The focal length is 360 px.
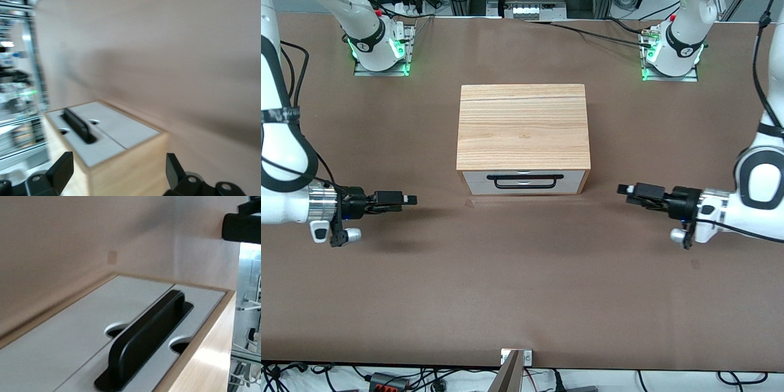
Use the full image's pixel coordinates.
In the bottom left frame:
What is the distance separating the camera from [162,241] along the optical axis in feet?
2.53

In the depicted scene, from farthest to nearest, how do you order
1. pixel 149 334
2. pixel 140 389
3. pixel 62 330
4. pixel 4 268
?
pixel 62 330, pixel 4 268, pixel 149 334, pixel 140 389

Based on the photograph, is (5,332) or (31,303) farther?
(31,303)

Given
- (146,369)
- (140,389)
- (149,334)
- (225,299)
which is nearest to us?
(140,389)

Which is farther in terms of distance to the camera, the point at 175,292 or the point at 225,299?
the point at 225,299

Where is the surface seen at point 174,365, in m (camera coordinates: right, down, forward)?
(0.043, 0.070, 0.342)

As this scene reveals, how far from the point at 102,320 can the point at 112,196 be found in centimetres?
22.3

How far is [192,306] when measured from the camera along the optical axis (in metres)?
0.46

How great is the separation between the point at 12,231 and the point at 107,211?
0.20 metres

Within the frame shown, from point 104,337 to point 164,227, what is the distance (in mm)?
424

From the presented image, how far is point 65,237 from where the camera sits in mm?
478

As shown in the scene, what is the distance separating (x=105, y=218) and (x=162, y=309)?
0.740 ft

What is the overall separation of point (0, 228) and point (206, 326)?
252 mm

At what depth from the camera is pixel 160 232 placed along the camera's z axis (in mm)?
752

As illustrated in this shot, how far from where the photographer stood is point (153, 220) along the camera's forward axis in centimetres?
70.9

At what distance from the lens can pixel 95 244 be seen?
54.3 centimetres

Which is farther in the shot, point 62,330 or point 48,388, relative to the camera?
point 62,330

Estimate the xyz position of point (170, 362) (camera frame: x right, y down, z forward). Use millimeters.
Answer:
(40, 68, 350)

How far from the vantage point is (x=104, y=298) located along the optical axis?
1.646 ft

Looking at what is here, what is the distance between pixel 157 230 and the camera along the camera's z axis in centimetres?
74.0

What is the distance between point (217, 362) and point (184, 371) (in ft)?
0.46

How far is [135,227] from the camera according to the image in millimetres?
647

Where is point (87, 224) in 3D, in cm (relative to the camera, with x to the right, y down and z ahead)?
(-6.1, -10.0, 51.5)
